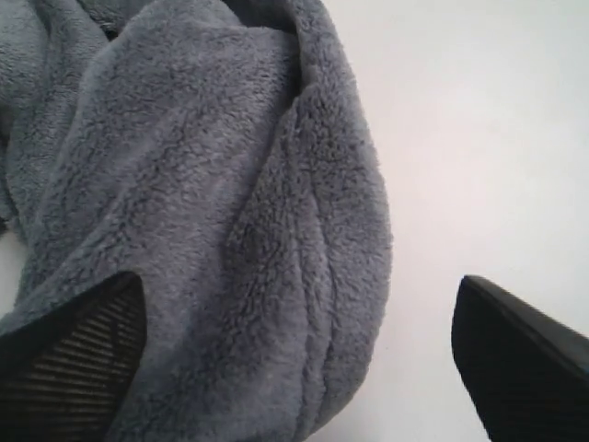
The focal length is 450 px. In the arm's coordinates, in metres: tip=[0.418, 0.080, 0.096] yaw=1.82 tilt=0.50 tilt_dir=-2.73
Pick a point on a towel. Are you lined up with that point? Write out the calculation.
Towel: at (211, 211)
Where the gripper would land: (299, 330)
Gap right in the picture ≈ -0.026 m
Gap up in the picture ≈ 0.032 m
Picture right, in the arm's axes = (cos(yaw), sin(yaw)) = (cos(1.82), sin(1.82)) = (-0.247, 0.969)
Picture up, in the arm's axes = (-sin(yaw), cos(yaw)) = (-0.969, -0.247)
Move = gap right × picture right + gap up × picture up = -0.026 × (-0.247, 0.969) + 0.032 × (-0.969, -0.247) = (-0.025, -0.033) m
New position = tip + move = (0.418, 0.080) + (-0.025, -0.033) = (0.393, 0.047) m
Length of the move = √((-0.025)² + (-0.033)²) = 0.041 m
Lined up (within 0.02 m)? 0.041 ≥ 0.02, so no
